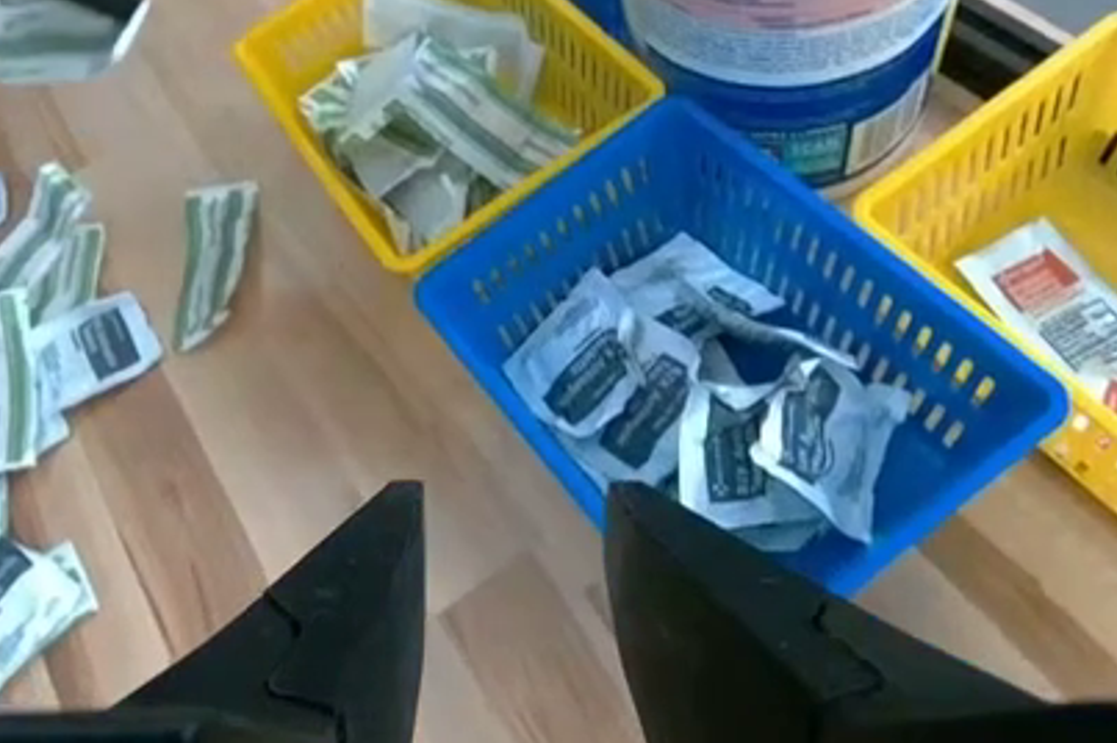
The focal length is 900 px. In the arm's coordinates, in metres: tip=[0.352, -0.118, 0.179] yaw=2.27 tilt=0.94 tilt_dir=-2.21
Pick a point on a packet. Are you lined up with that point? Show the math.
Packet: pixel (54, 34)
Going straight down, the gripper lands at: (666, 736)
Gap right in the image ≈ -0.174 m
Gap up in the image ≈ 0.218 m
Image right, in the arm's axes = (cos(yaw), sin(yaw)) = (cos(2.27), sin(2.27)) = (-0.644, 0.765)
Image up, in the arm's axes = (-sin(yaw), cos(yaw)) = (-0.765, -0.644)
Move = gap right * image right + gap up * image up = -0.174 * (-0.644, 0.765) + 0.218 * (-0.765, -0.644) = (-0.055, -0.274) m
Target = tip + move = (0.352, -0.118) + (-0.055, -0.274) = (0.297, -0.392) m
Distance to move = sqrt((-0.055)^2 + (-0.274)^2) = 0.279 m
Lined up (within 0.02 m)? 0.279 >= 0.02, so no
